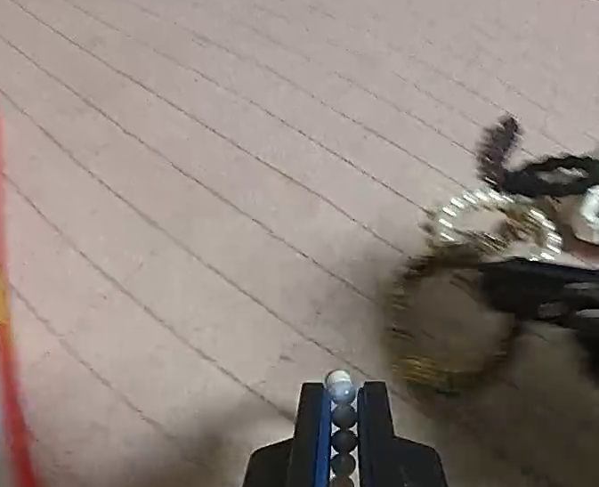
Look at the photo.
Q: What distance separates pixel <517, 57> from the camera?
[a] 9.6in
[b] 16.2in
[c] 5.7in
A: [b]
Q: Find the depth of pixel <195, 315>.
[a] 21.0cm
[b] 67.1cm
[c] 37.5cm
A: [a]
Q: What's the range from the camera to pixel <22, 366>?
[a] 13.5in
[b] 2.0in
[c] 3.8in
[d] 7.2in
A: [d]
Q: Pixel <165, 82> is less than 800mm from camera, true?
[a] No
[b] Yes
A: [b]
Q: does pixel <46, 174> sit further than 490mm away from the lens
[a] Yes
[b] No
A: [b]
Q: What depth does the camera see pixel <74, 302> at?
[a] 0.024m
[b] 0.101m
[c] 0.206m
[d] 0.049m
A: [c]
